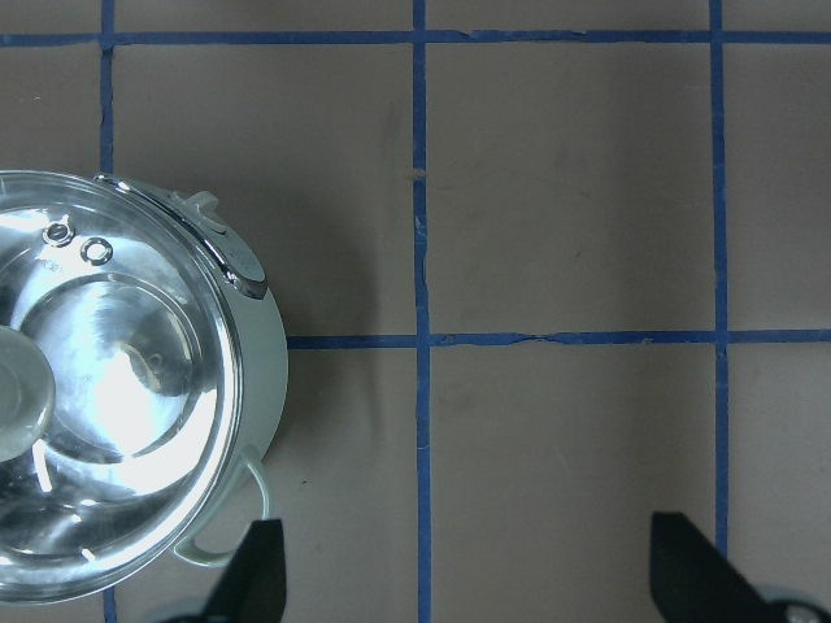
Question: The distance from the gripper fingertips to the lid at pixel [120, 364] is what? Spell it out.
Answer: thirty-two centimetres

